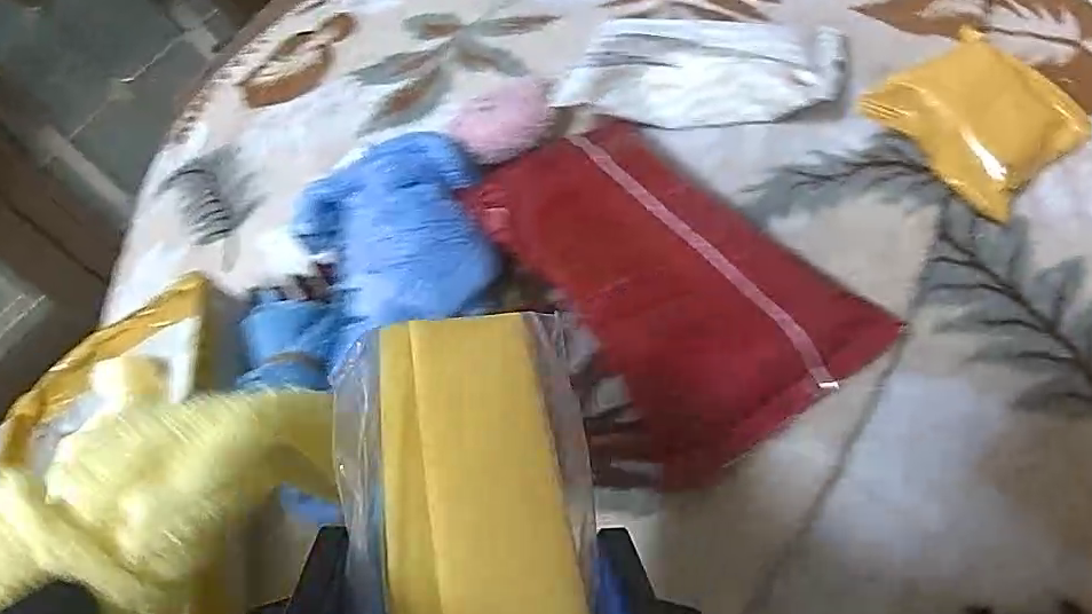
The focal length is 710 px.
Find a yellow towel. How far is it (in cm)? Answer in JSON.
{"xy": [484, 588], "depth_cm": 10.7}
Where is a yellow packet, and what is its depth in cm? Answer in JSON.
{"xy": [987, 123], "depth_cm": 17.5}
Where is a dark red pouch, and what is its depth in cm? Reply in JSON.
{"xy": [720, 329], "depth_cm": 19.2}
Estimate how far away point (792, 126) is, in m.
0.25
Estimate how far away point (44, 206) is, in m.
1.24
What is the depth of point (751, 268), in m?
0.20
